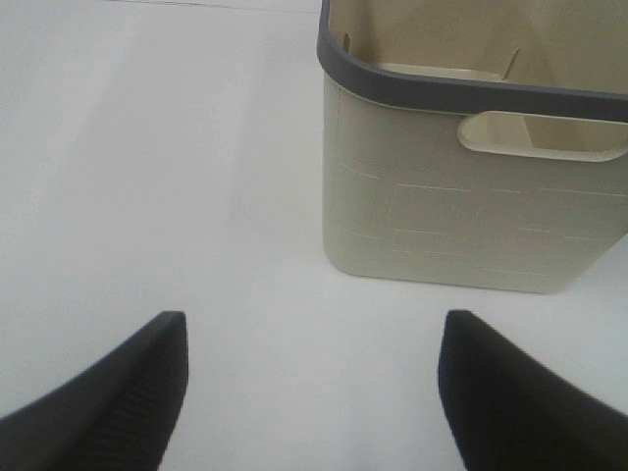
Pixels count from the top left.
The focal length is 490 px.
Question: is the spot at pixel (295, 161) more distant from the lens than the spot at pixel (171, 48)
Answer yes or no.
Answer: No

Question: What is the direct line distance between the beige basket at pixel (470, 216) and the spot at pixel (72, 22)? (Unit: centimetres)
Answer: 56.0 cm

Question: Looking at this photo, what's the depth of the beige basket at pixel (470, 216)? (Unit: centimetres)
Answer: 32.6 cm

Question: Okay, the spot at pixel (147, 170) versus the spot at pixel (551, 359): which one's closer to the camera?
Answer: The spot at pixel (551, 359)

